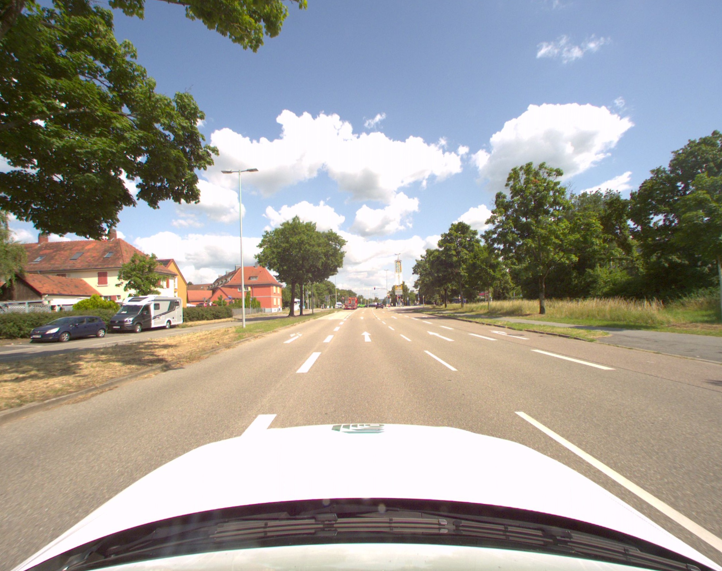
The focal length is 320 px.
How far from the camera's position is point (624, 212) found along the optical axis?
1373 inches

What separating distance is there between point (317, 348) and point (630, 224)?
40.0 metres

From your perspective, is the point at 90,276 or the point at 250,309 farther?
the point at 250,309

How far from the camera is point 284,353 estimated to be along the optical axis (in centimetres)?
1007

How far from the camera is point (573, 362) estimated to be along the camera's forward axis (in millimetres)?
8102

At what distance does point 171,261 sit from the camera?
6170 cm

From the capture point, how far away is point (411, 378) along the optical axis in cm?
645

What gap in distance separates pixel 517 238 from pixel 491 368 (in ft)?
77.1

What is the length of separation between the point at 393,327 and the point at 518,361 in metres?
12.9

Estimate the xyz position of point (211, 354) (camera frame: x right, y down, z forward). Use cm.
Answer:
(-476, 217, 1005)

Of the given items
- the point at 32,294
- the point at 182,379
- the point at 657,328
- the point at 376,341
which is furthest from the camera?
the point at 32,294

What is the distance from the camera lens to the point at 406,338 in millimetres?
14021

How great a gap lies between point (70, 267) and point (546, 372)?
4725 cm

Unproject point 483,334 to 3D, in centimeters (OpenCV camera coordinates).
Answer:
(602, 238, 1593)

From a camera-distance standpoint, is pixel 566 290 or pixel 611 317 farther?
pixel 566 290

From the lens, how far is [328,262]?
37.7 m

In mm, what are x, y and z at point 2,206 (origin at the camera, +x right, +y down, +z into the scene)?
(-9691, -2082, 8595)

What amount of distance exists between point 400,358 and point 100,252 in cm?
4396

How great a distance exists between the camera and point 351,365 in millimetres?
7903

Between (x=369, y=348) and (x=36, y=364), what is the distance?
892 cm

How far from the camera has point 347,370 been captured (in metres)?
7.24

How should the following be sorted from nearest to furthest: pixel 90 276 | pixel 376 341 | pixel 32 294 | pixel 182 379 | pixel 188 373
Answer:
pixel 182 379, pixel 188 373, pixel 376 341, pixel 32 294, pixel 90 276

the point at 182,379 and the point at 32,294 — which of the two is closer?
the point at 182,379
